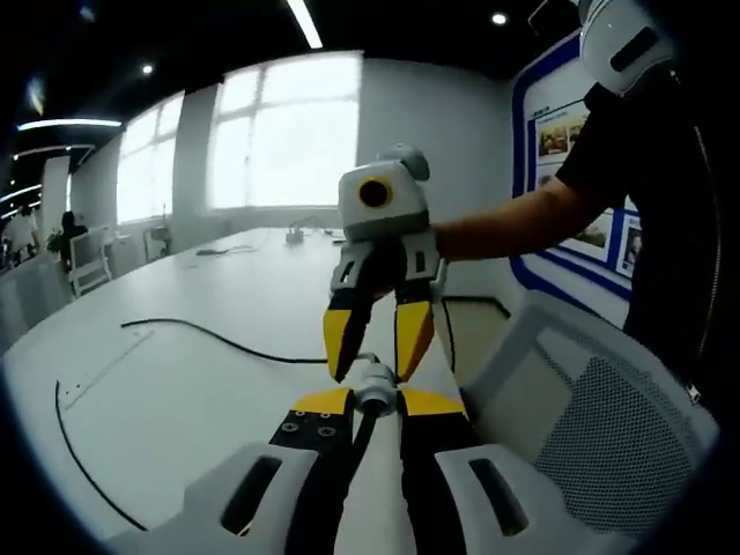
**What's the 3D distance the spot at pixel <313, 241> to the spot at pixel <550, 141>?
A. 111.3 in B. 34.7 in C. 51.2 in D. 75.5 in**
D

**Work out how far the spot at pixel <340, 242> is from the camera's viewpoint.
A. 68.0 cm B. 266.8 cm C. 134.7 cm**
C

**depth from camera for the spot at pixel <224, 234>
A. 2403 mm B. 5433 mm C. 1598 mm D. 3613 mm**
A

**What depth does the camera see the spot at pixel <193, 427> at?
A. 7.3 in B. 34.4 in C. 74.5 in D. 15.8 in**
A

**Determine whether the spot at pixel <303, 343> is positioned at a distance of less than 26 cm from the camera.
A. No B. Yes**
A

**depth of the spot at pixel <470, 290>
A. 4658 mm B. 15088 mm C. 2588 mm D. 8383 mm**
C

